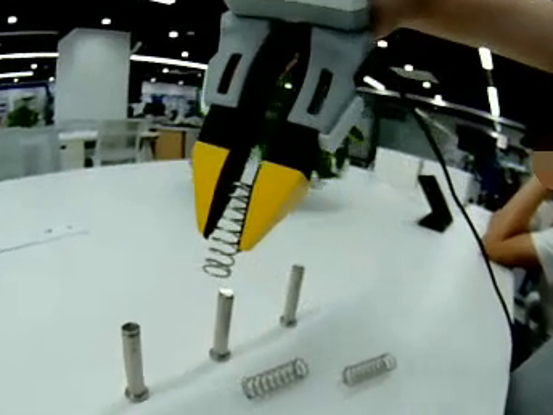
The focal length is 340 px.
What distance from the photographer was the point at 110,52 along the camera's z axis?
15.308ft

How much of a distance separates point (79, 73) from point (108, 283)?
5493 millimetres

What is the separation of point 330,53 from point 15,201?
0.729m

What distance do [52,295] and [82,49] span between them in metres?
5.655

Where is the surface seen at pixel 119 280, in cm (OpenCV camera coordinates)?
(-17.3, 7.8, 34.3)

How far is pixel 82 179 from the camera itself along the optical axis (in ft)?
2.754

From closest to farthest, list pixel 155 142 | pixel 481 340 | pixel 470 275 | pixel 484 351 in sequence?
pixel 484 351 → pixel 481 340 → pixel 470 275 → pixel 155 142

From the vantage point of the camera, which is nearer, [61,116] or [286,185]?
[286,185]

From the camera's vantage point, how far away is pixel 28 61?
4.786 meters

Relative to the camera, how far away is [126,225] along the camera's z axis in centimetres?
51.2

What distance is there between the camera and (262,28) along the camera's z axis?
0.174 m

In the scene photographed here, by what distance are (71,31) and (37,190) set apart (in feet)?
17.326

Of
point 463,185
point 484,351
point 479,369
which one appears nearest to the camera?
point 479,369

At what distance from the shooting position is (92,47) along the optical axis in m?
4.504

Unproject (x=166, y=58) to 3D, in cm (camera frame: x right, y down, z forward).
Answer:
(-194.0, -296.5, 592.9)

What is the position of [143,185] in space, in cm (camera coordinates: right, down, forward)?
(-32.5, -6.2, 80.5)

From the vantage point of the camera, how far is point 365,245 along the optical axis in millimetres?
596

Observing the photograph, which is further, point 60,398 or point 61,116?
point 61,116

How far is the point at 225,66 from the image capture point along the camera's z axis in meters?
0.179

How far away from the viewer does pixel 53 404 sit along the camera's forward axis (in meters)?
0.161

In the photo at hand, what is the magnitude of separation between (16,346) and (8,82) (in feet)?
23.096

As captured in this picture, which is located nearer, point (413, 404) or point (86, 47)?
point (413, 404)

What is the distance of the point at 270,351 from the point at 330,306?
11.3 cm
